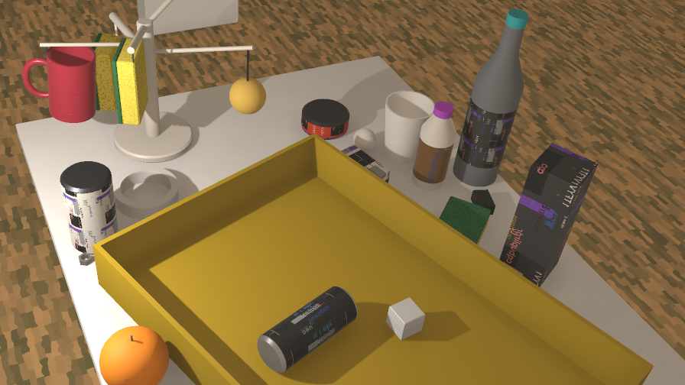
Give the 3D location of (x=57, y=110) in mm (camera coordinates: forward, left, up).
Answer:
(1145, 435, 125)

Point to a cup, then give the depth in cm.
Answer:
(405, 127), 123.3 cm

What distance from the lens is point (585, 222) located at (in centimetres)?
224.3

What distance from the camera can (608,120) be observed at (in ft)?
8.804

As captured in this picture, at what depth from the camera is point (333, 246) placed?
1.118m

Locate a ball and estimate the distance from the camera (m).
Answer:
(247, 95), 1.130 m

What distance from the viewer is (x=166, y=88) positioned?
8.397ft

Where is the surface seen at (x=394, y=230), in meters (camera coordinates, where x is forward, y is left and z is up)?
(1.155, -0.079, -0.058)

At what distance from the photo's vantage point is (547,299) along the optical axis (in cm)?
98.4

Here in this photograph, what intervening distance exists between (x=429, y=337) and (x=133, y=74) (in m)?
0.559

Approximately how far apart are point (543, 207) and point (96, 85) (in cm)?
73.9

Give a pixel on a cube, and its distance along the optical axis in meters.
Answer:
[405,318], 0.981 meters

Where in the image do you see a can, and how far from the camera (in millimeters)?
(325, 118), 1310 millimeters

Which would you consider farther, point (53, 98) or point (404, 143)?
point (404, 143)

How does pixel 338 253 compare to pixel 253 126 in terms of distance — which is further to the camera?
pixel 253 126

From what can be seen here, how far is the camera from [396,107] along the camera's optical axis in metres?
1.290

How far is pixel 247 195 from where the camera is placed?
115.1 centimetres

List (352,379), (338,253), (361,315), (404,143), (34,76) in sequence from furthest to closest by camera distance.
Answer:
1. (34,76)
2. (404,143)
3. (338,253)
4. (361,315)
5. (352,379)

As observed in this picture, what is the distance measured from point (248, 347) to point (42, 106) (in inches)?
68.56

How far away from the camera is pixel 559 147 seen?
3.391ft

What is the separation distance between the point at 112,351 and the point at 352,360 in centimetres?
29.8
